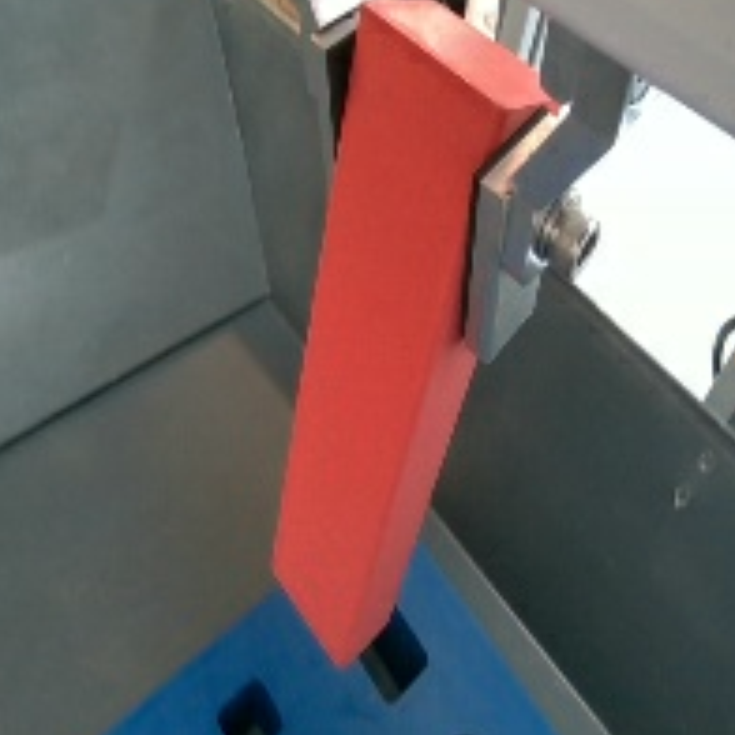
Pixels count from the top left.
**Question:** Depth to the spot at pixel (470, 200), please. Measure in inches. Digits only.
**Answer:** 4.8

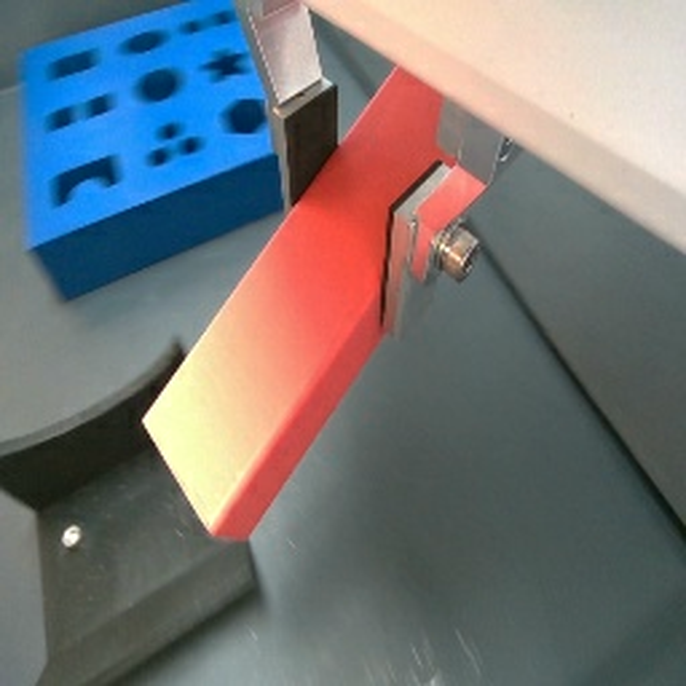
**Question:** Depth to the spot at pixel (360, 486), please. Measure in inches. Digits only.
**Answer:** 11.1

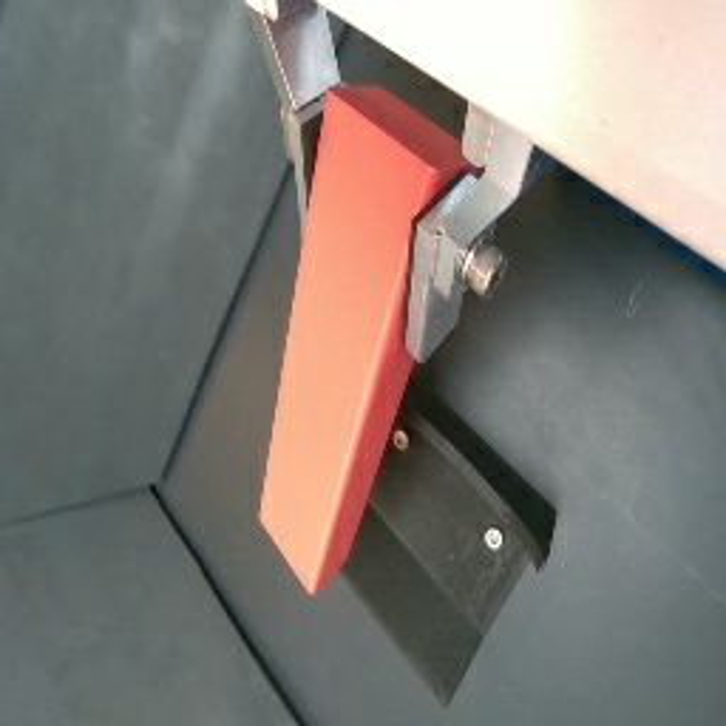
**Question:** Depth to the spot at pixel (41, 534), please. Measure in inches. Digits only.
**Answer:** 16.0

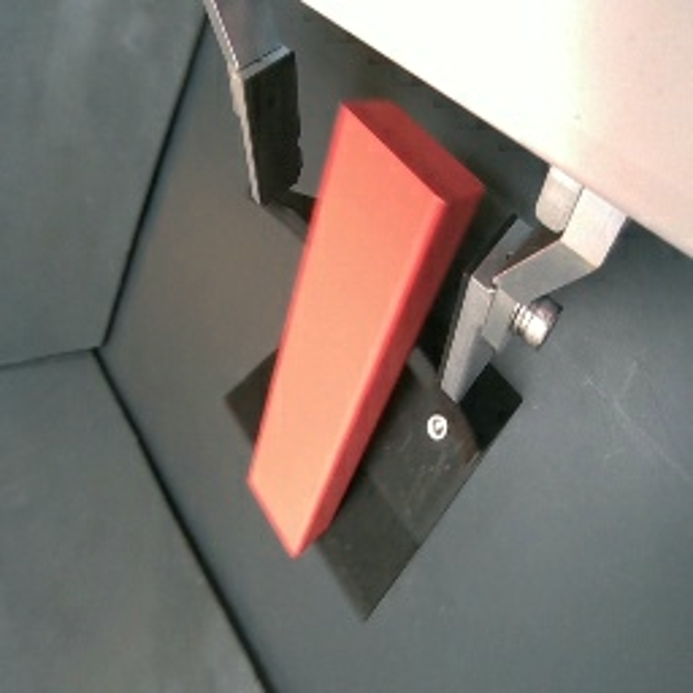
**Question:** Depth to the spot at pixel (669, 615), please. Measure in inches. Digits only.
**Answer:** 6.7

